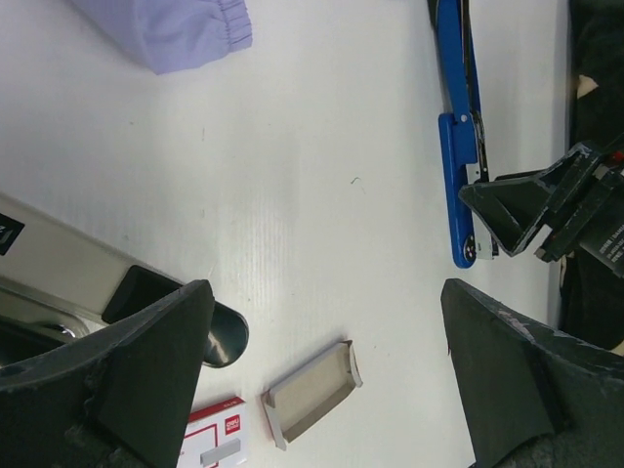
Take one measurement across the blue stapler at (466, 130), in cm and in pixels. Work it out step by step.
Actual size ~ 3.8 cm
Edges: (439, 134), (483, 129)
Size in the image = sqrt((483 - 439)**2 + (134 - 129)**2) = 44 px
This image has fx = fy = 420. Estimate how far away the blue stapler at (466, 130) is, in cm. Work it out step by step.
Depth = focal length * actual size / size in the image = 420 * 3.8 / 44 = 36.3 cm
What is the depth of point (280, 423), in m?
0.28
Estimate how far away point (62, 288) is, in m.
0.15
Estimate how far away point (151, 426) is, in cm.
9.8
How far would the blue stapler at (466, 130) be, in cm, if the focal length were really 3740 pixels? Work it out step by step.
Depth = focal length * actual size / size in the image = 3740 * 3.8 / 44 = 323.0 cm
